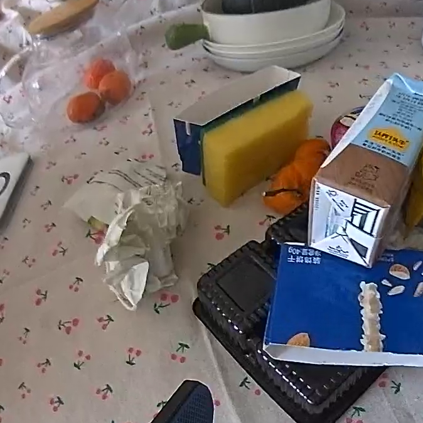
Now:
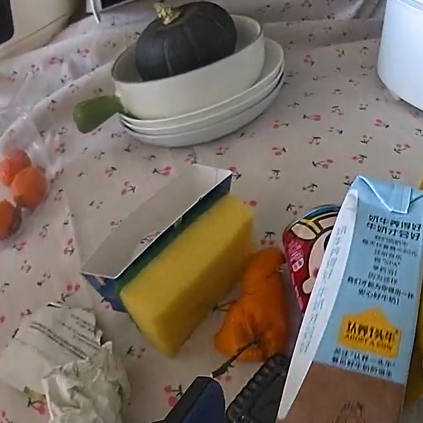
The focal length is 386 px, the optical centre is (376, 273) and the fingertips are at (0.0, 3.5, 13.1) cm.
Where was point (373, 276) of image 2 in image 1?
[396, 115]
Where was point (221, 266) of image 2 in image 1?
[283, 136]
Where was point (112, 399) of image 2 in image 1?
[176, 213]
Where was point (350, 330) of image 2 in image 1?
[377, 134]
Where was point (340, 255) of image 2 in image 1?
[375, 104]
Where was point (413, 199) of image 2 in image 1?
out of view
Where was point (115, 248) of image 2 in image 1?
[203, 108]
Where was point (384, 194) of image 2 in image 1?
[410, 84]
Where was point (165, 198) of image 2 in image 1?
[248, 83]
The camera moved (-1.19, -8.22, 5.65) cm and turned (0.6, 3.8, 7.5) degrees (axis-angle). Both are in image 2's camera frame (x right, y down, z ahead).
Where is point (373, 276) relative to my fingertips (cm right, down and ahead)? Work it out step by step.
In image 1: (396, 115)
Lens distortion: too large to triangulate
Depth: about 13.7 cm
Right of the camera = (x - centre x) * depth / focal length = (373 - 376) * 13.7 / 386 = -0.1 cm
Down from the camera = (y - centre y) * depth / focal length = (276 - 273) * 13.7 / 386 = 0.1 cm
Offset = (right, down, depth) - fingertips = (-0.1, 0.1, 13.7) - (0.0, 3.5, 13.1) = (-0.1, -3.4, 0.6) cm
Would the fingertips close on that exact spot? no
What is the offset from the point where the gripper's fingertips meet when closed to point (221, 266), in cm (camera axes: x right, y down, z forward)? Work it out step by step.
In image 1: (283, 136)
Lens distortion: too large to triangulate
Depth: about 20.7 cm
Right of the camera: about -8.8 cm
Down from the camera: about -0.4 cm
Offset = (right, down, depth) - fingertips = (-8.8, -0.4, 20.7) - (0.0, 3.5, 13.1) = (-8.8, -3.9, 7.6) cm
Would the fingertips close on that exact spot? no
